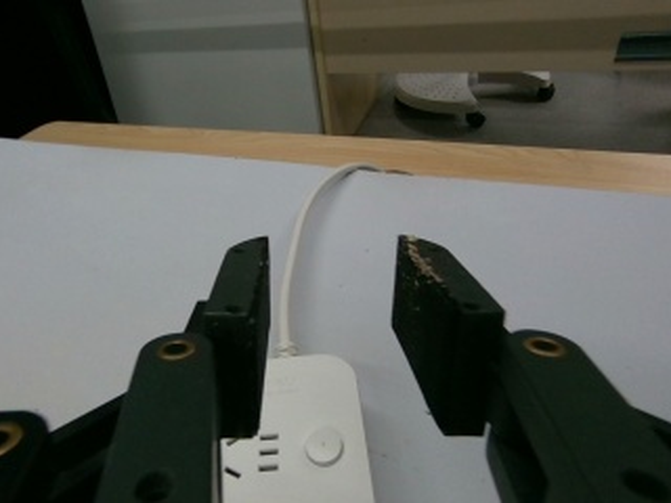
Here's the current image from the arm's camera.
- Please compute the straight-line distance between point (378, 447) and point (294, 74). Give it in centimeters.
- About 120 centimetres
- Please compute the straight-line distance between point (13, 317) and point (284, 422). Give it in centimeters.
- About 23 centimetres
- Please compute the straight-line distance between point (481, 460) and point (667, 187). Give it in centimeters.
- About 29 centimetres
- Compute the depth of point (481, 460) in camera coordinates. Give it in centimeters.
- About 20 centimetres
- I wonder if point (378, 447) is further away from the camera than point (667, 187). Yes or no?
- No
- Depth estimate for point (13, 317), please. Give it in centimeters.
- About 30 centimetres
